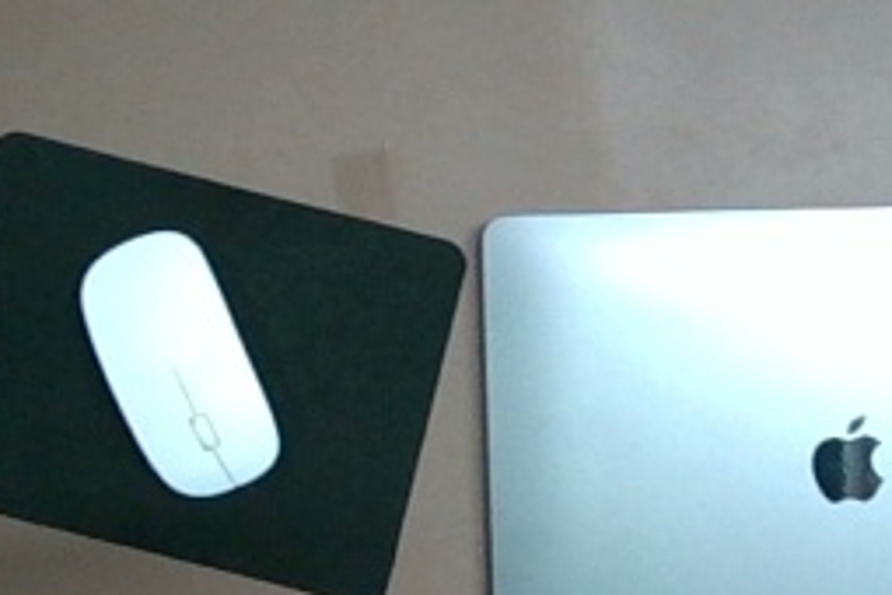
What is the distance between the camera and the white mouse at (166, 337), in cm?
56.0cm
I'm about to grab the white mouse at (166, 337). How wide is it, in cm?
5.8cm
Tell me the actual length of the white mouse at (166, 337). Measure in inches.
4.4in
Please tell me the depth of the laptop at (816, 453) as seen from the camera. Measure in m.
0.582m
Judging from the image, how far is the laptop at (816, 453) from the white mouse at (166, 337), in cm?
27.8cm
